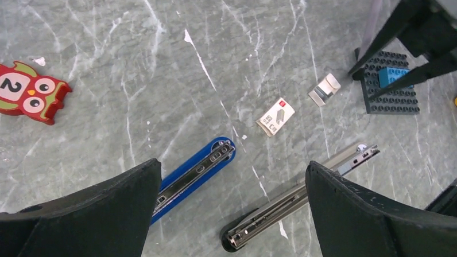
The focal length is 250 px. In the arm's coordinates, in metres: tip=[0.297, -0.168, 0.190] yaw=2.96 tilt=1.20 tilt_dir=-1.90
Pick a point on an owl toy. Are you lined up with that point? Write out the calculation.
Owl toy: at (33, 93)
Spot straight below the gripper: (192, 184)
Offset right in the image ≈ -0.172 m
Offset up in the image ≈ 0.087 m
Image right, in the arm's axes = (cos(yaw), sin(yaw)) = (cos(2.96), sin(2.96)) = (-0.984, 0.181)
Image up, in the arm's axes = (-sin(yaw), cos(yaw)) = (-0.181, -0.984)
Move = offset right * image right + offset up * image up = -0.172 * (-0.984, 0.181) + 0.087 * (-0.181, -0.984) = (0.154, -0.117) m
New position = tip + move = (0.297, -0.168) + (0.154, -0.117) = (0.451, -0.285) m
Length of the move = sqrt(0.154^2 + (-0.117)^2) = 0.193 m
Lined up (within 0.02 m)? 0.193 >= 0.02, so no
